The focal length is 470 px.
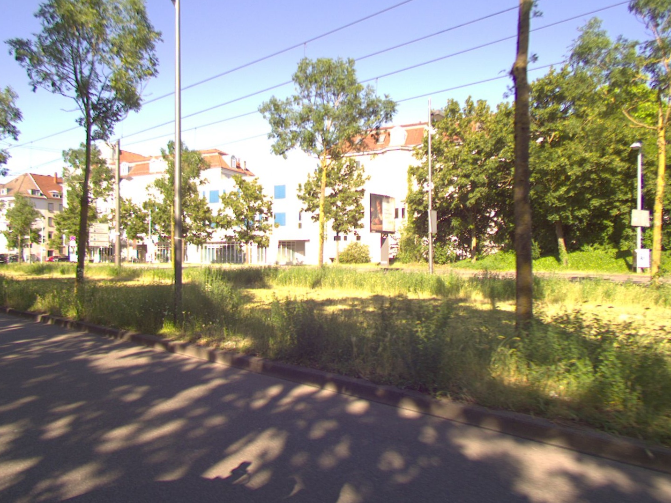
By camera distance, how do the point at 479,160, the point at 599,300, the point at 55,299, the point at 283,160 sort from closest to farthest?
the point at 55,299 → the point at 599,300 → the point at 283,160 → the point at 479,160

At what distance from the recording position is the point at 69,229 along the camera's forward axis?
5926 centimetres

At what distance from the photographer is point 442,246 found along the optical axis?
115 ft

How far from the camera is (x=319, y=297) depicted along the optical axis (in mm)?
14479

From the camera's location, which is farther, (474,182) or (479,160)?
(474,182)

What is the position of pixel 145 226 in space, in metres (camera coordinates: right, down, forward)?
(-26.83, -3.38, 64.63)

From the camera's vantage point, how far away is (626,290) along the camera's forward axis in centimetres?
1150

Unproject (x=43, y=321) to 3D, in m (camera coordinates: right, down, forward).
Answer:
(-6.16, 1.44, 9.58)

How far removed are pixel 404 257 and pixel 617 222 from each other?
14633mm

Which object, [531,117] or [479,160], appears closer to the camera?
[531,117]

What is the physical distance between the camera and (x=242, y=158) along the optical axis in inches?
2894

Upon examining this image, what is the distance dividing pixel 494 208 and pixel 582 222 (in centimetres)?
521

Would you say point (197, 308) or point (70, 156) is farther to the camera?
point (70, 156)

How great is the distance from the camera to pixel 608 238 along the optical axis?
27289 mm

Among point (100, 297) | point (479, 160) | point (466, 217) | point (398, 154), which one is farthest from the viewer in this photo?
point (398, 154)

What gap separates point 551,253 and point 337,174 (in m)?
16.9

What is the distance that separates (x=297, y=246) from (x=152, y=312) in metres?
51.1

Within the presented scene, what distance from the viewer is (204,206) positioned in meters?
49.9

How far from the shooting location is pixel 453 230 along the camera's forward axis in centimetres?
3443

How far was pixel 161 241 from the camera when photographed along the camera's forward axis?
220 feet

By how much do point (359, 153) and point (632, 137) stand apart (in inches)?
547

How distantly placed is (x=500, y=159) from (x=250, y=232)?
76.9 feet

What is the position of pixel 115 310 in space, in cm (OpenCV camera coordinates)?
(-413, 108, 858)
